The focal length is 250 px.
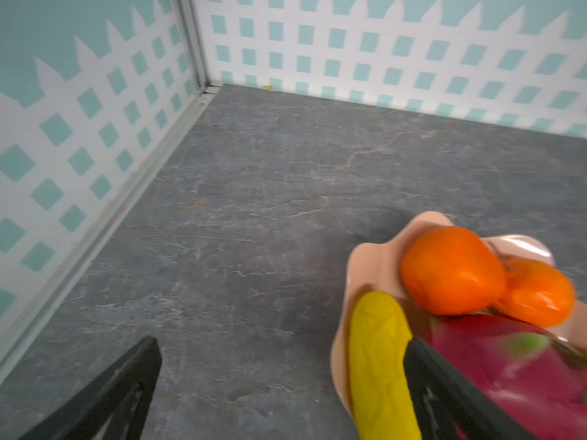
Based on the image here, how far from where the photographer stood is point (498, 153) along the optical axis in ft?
1.43

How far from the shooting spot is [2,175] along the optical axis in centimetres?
25.1

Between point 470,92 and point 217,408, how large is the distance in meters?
0.62

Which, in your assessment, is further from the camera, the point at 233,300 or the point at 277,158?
the point at 277,158

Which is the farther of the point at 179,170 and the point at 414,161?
the point at 414,161

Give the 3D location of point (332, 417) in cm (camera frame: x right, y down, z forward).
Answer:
(3.4, 16.3, 22.6)

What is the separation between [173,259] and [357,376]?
0.764ft

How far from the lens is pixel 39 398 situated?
217 mm

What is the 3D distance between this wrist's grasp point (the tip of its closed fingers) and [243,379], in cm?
17.4

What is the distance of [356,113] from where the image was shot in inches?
18.91

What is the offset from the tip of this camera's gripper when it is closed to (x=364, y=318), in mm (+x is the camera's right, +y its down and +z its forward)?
(62, 24, 105)

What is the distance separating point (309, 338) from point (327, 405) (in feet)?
0.18

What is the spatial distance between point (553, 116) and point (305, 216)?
53.1 cm

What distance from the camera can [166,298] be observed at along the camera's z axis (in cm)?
27.2

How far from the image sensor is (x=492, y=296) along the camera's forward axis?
0.21 meters

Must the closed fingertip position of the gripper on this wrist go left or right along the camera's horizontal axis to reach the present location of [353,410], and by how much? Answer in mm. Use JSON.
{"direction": "right", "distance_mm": 47}

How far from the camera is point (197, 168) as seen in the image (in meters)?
0.38

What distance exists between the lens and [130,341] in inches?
9.70

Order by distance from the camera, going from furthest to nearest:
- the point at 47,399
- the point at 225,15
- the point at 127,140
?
1. the point at 225,15
2. the point at 127,140
3. the point at 47,399

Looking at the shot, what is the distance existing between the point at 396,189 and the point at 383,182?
0.02m

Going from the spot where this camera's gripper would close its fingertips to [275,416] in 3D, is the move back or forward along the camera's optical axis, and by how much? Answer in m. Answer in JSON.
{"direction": "forward", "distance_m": 0.128}

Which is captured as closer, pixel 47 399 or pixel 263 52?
pixel 47 399

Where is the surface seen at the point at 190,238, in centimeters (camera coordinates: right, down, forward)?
(-13.4, 2.2, 31.5)

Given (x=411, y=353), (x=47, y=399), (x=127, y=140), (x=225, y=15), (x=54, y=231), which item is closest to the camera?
(x=411, y=353)

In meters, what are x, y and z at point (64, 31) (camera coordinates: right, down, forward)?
(-0.282, -0.217, 0.280)

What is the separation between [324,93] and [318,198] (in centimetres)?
29.7

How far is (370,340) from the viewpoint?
0.19m
